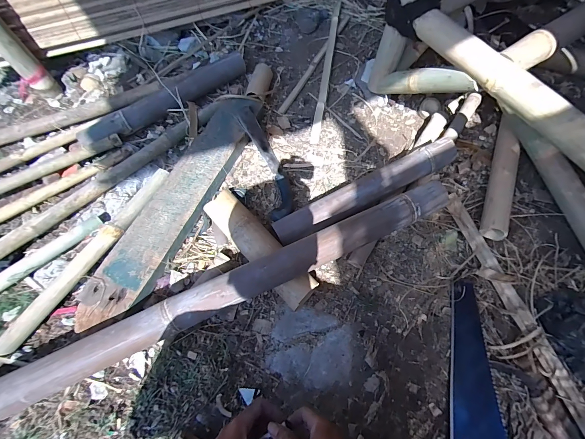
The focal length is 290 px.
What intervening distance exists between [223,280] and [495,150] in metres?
0.805

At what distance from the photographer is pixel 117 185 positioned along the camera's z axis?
79.5cm

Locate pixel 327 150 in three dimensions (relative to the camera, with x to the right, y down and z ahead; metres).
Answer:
(0.104, -0.206, 0.870)

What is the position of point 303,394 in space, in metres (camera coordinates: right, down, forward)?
(0.021, 0.356, 0.595)

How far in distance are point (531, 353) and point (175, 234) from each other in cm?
79.9

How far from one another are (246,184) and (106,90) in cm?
63.1

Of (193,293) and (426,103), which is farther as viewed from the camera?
(426,103)

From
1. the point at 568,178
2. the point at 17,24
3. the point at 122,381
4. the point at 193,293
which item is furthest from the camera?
the point at 17,24

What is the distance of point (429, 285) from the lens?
2.272 feet

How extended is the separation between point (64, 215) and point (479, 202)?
1.080 metres

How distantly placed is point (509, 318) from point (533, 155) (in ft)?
1.365

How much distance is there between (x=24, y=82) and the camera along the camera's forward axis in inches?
37.03

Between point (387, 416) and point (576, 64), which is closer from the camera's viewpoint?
point (387, 416)

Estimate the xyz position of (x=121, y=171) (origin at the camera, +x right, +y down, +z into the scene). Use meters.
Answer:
(-0.459, -0.128, 0.784)

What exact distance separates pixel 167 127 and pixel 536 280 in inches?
42.90

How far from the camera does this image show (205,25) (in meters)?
1.079

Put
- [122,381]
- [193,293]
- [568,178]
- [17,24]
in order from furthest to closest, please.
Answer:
[17,24] → [568,178] → [122,381] → [193,293]

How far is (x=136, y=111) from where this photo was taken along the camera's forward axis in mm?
874

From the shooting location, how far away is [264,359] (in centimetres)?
63.3

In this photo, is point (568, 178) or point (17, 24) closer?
point (568, 178)

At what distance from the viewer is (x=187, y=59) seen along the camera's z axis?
1.034 meters

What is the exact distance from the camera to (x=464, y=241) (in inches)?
29.01

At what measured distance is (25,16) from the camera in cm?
84.7
